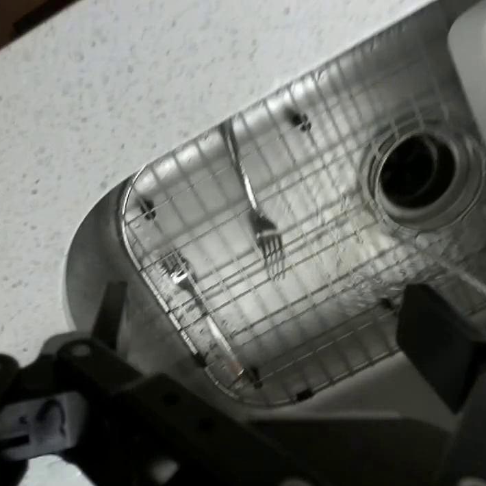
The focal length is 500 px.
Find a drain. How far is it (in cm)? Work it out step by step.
Location: (428, 159)
Edges: (368, 158), (478, 194)
Size in pixels = √((478 − 368)² + (194 − 158)²) = 116 px
True size ≈ 14.0 cm
Distance = focal length × true size / size in pixels = 500 × 14.0 / 116 = 60.3 cm
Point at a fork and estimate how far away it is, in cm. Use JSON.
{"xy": [175, 265], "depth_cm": 57.9}
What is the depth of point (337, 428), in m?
0.09
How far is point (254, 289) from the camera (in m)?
0.60
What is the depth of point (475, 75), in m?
0.48
